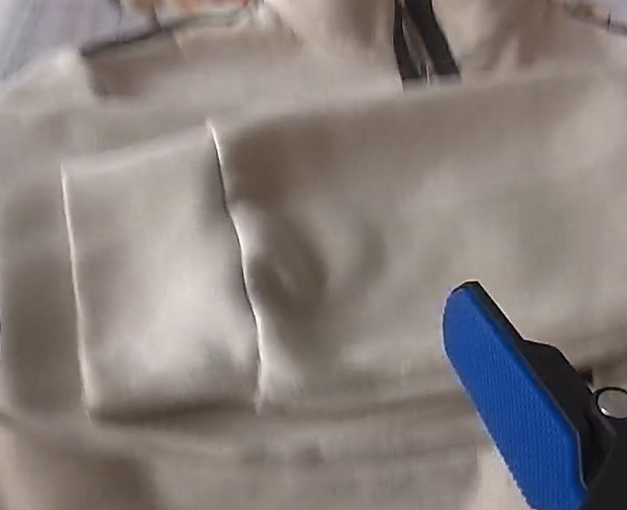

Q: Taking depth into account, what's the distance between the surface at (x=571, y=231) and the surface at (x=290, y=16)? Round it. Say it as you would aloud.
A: seven inches
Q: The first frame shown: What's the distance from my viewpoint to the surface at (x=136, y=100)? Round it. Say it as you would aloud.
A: ten inches
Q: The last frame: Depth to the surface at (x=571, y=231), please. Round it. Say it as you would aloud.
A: ten inches
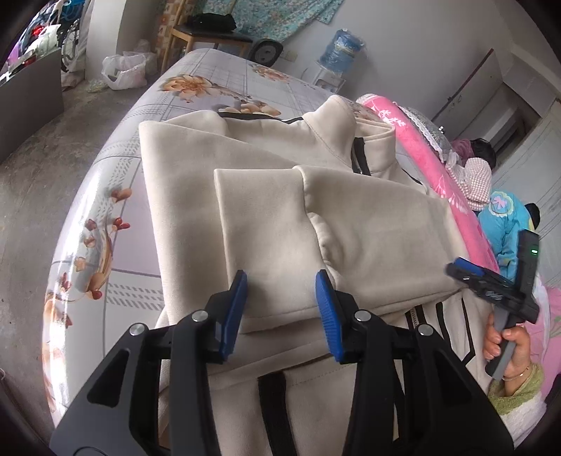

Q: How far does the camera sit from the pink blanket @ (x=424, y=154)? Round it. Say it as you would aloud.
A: nineteen inches
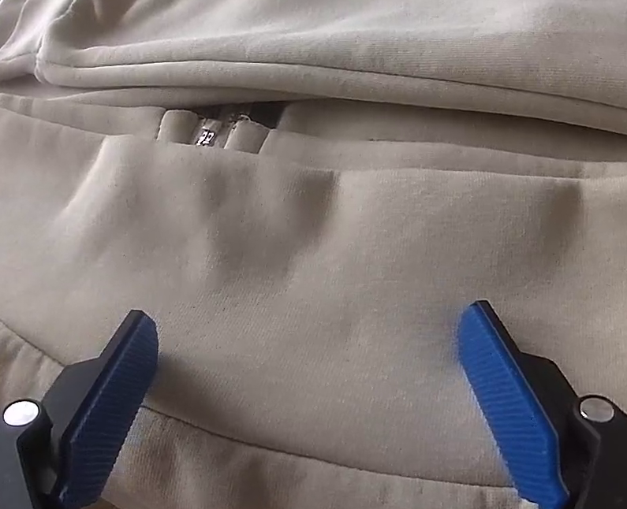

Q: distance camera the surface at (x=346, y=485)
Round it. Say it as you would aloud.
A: four inches
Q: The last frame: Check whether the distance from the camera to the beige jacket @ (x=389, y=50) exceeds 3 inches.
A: yes
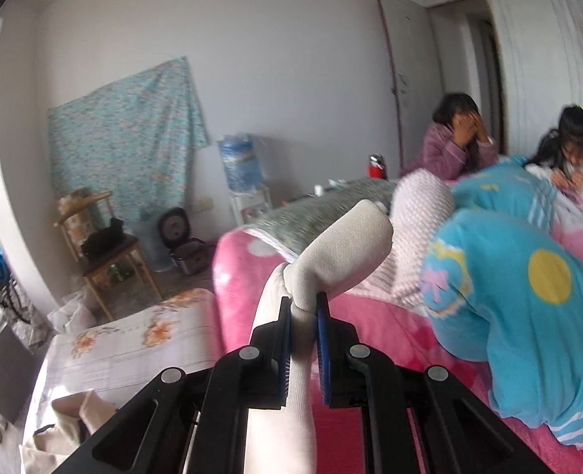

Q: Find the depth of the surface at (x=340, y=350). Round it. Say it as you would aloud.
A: three inches
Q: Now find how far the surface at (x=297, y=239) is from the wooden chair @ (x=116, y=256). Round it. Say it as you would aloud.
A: forty-four inches
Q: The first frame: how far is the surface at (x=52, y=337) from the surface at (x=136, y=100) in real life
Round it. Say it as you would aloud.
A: five inches
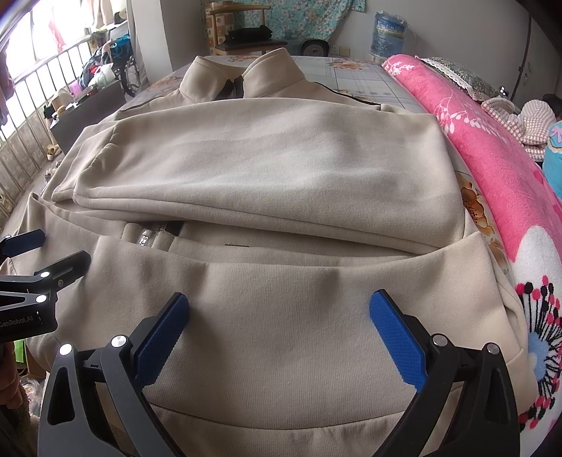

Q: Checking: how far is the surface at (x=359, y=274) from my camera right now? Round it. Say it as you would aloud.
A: five inches
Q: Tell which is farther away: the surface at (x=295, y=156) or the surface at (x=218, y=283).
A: the surface at (x=295, y=156)
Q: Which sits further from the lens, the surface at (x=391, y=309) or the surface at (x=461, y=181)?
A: the surface at (x=461, y=181)
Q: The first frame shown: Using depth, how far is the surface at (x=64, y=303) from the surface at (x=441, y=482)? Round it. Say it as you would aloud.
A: six inches
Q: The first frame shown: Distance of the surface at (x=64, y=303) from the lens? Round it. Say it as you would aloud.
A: eight inches
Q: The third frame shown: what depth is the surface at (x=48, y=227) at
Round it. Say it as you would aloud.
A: seven inches
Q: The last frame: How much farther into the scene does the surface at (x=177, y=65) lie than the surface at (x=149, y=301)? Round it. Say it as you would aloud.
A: forty-four inches
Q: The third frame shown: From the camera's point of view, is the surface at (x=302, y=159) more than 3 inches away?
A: yes
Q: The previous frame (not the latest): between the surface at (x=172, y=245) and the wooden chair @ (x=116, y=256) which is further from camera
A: the surface at (x=172, y=245)
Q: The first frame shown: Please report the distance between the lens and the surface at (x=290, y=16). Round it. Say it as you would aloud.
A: eleven inches
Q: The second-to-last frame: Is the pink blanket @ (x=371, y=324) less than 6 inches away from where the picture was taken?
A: no
